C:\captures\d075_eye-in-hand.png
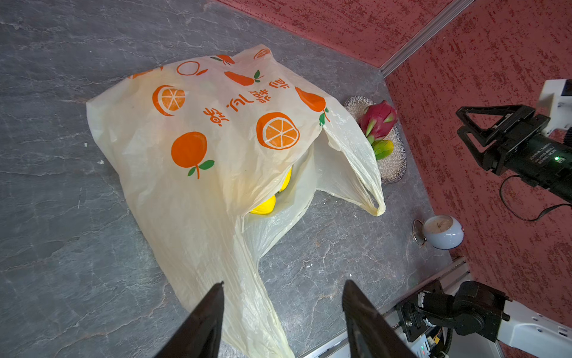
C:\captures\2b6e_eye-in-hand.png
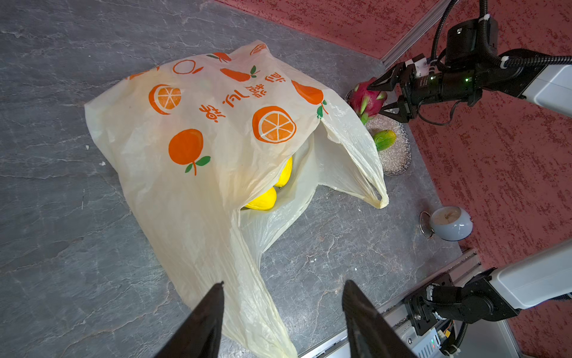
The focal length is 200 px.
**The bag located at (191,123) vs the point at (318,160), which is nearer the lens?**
the bag located at (191,123)

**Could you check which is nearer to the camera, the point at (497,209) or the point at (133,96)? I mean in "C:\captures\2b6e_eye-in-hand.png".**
the point at (133,96)

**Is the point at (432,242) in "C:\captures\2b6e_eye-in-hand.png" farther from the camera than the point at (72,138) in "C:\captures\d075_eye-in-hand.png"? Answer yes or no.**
yes

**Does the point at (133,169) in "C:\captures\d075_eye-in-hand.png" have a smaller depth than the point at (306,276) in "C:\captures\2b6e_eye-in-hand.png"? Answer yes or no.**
yes

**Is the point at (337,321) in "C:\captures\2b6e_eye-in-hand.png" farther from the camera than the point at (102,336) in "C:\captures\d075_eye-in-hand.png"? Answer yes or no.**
yes

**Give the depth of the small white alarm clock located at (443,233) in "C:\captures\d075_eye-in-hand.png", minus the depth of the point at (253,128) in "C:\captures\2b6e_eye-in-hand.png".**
28.7 centimeters

